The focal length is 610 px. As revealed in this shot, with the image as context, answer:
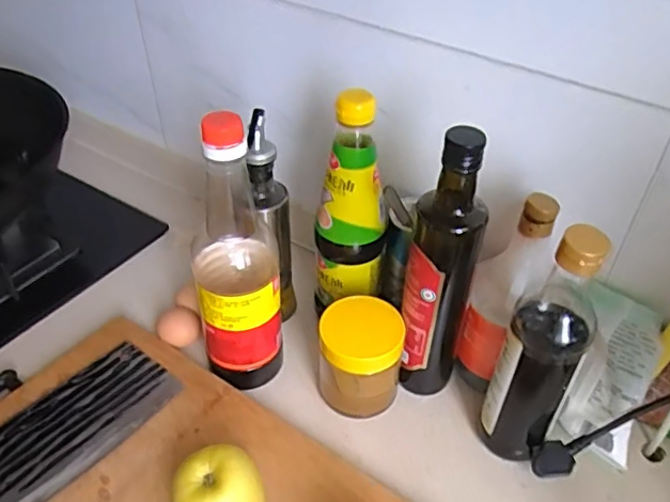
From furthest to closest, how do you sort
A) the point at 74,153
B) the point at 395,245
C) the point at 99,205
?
the point at 74,153, the point at 99,205, the point at 395,245

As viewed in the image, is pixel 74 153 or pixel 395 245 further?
pixel 74 153

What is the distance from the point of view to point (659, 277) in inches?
20.79

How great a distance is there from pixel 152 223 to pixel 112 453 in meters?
0.362

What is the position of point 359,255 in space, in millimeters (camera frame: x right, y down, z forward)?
(25, 5, 603)

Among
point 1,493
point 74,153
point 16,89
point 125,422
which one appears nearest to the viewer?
point 1,493

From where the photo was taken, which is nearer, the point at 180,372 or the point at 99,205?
the point at 180,372

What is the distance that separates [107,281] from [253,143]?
12.29 inches

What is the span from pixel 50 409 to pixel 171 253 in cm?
25.4

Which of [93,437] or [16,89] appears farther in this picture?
[16,89]

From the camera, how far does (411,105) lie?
0.562m

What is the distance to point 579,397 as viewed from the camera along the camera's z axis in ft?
1.810

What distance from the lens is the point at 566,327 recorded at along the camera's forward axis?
0.448m

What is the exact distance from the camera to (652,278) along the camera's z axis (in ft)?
1.745

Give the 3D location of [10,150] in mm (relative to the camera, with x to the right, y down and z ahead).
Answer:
(-378, -118, 717)

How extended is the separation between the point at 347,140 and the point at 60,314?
1.304 ft

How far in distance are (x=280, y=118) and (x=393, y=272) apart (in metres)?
0.221

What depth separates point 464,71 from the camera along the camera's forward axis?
0.527 meters

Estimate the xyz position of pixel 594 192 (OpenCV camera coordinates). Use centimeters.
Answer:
(23.3, -5.2, 53.5)

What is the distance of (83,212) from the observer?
2.744 ft

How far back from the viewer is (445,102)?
0.553m

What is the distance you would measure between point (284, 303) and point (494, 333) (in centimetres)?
23.6

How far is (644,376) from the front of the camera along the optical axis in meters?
0.515
